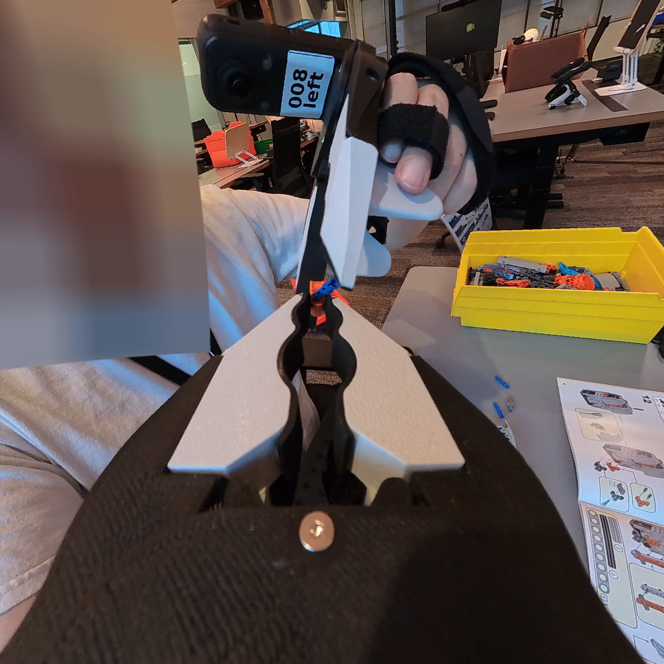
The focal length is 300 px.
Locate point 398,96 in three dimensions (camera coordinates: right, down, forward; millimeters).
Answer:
(34, -123, 154)

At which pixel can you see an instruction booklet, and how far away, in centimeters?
(622,487), 33.7 centimeters

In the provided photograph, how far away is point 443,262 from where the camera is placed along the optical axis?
82.29 inches

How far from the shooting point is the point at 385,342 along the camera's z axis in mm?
102

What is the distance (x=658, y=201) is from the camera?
2.136m

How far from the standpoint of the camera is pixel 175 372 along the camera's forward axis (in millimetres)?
340

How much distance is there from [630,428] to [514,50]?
2.692 m

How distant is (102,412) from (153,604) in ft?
1.051

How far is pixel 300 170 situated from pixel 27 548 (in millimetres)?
2835

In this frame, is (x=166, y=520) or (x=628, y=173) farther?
(x=628, y=173)

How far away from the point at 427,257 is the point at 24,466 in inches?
88.92

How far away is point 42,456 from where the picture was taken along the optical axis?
25.8 cm

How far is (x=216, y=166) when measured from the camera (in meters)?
2.789

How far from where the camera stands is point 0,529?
216 mm

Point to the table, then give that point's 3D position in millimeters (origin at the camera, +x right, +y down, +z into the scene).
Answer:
(487,352), at (268, 33, 530)

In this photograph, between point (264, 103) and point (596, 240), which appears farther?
point (596, 240)

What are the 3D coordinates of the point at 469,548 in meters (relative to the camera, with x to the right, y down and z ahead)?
(0.022, 0.035, 0.050)

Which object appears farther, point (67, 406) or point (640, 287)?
point (640, 287)

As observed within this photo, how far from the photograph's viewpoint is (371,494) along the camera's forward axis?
0.267 feet

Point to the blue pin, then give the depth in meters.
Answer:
(324, 288), 0.137 meters
